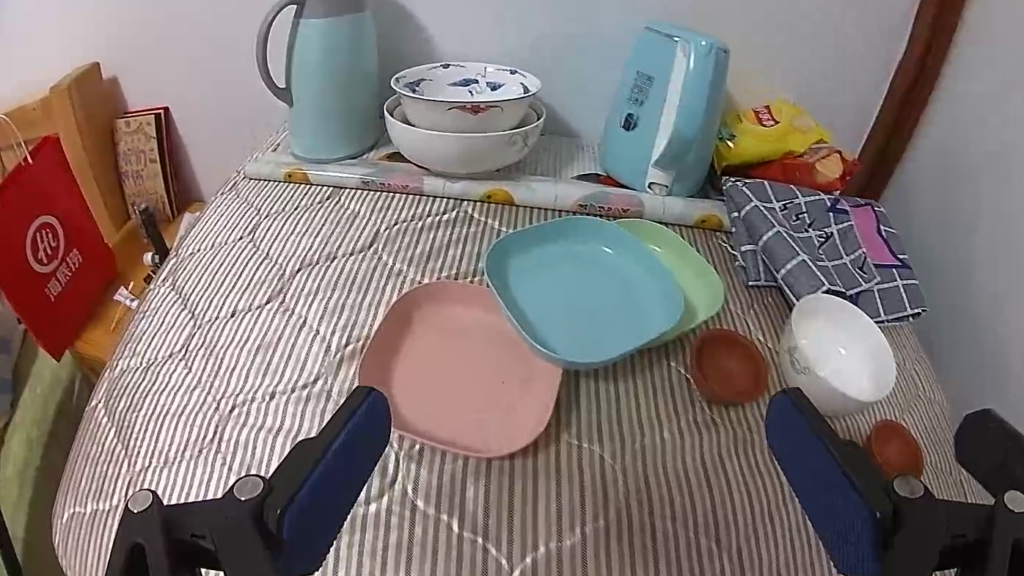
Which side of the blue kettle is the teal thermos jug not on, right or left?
right
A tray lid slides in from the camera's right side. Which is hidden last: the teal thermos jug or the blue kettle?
the teal thermos jug
